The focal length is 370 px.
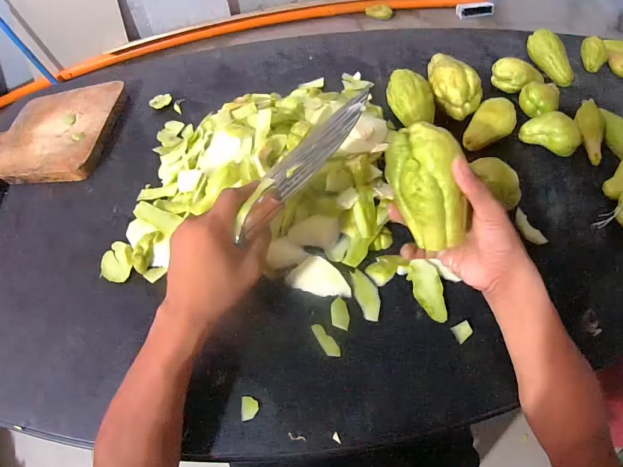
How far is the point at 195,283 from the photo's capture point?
30.4 cm

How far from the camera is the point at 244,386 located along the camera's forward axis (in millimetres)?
359

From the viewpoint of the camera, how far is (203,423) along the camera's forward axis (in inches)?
13.38

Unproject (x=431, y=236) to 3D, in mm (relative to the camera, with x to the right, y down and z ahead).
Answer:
(107, 5, 320)

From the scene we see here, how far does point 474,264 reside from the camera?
33.4 centimetres

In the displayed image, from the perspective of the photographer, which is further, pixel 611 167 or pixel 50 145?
pixel 50 145

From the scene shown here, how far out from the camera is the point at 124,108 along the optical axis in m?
0.615

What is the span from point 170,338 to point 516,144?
1.883ft

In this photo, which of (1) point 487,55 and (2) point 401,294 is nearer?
(2) point 401,294

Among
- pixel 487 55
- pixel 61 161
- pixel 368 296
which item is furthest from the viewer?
pixel 487 55

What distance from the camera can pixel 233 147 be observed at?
1.476ft

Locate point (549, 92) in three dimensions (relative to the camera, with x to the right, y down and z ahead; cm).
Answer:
(41.3, -23.0, 50.7)

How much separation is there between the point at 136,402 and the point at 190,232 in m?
0.167

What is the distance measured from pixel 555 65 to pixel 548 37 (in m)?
0.069

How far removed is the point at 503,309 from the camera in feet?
1.054

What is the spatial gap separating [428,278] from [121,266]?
0.380m

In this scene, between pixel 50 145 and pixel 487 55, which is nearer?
pixel 50 145

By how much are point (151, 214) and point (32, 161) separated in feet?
1.102

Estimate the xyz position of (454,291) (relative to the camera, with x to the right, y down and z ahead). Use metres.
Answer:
(0.159, 0.068, 0.391)

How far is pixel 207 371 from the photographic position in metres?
0.360

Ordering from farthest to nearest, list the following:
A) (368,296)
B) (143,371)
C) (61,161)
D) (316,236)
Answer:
1. (61,161)
2. (316,236)
3. (368,296)
4. (143,371)

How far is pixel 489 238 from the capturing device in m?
0.304

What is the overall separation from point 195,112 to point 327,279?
1.238 feet
